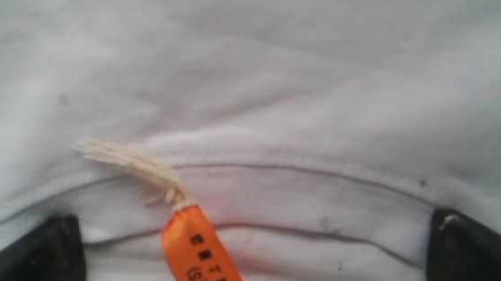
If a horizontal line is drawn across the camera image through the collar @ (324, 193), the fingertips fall below it.
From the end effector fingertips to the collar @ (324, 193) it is 2 centimetres.
